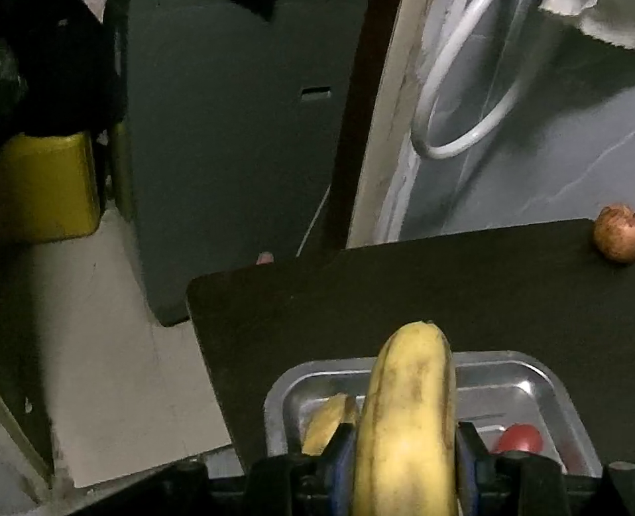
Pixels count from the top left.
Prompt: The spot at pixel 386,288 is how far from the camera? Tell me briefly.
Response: The spot at pixel 386,288 has a depth from the camera of 39 centimeters.

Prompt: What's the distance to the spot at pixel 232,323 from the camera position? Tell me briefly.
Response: The distance between the lens and the spot at pixel 232,323 is 34 centimeters.

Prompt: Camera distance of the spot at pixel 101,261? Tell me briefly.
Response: From the lens, the spot at pixel 101,261 is about 144 centimeters away.

